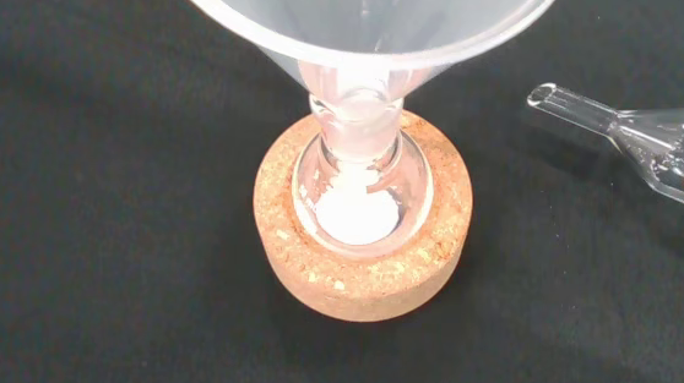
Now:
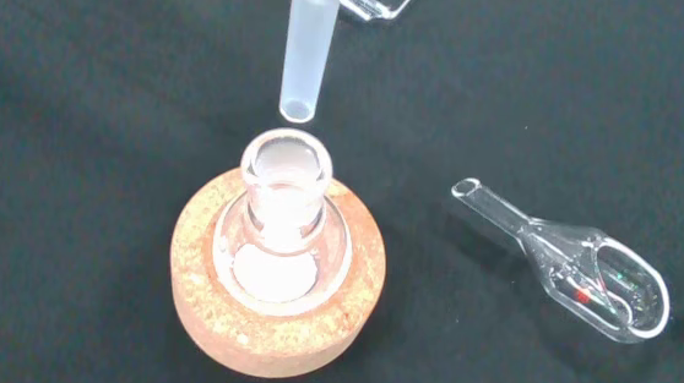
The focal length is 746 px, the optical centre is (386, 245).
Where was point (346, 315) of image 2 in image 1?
[439, 244]
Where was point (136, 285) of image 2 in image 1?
[228, 257]
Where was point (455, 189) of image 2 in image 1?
[530, 98]
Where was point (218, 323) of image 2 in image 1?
[312, 274]
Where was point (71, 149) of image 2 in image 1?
[142, 138]
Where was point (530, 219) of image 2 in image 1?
[618, 113]
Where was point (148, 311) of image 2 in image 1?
[244, 280]
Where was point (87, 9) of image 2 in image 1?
out of view
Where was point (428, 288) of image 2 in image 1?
[520, 207]
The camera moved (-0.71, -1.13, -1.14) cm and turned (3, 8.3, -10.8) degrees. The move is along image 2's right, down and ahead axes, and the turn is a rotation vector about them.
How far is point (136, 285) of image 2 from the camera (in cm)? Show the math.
In image 1: (228, 257)
Lens distortion: small
Without the rotation = (228, 257) rotated by (-3, -8.3, 10.8) degrees = (108, 256)
Shift in y = 256 - 285 = -29 px
Pixels from centre = 256 - 245 = 11 px
Depth = (focal length × move down - pixels from centre × move ahead) / shift = (746 × (-1.13) - 11 × (-1.14)) / (-29) = (-842.98 - (-12.54)) / (-29) = -830.44 / (-29) = 28.6 cm
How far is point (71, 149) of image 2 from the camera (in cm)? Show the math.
In image 1: (142, 138)
Lens distortion: small
Without the rotation = (142, 138) rotated by (-3, -8.3, 10.8) degrees = (41, 116)
Shift in y = 116 - 149 = -33 px
Pixels from centre = 116 - 245 = -129 px
Depth = (focal length × move down - pixels from centre × move ahead) / shift = (746 × (-1.13) - (-129) × (-1.14)) / (-33) = (-842.98 - 147.06) / (-33) = -990.04 / (-33) = 30.0 cm
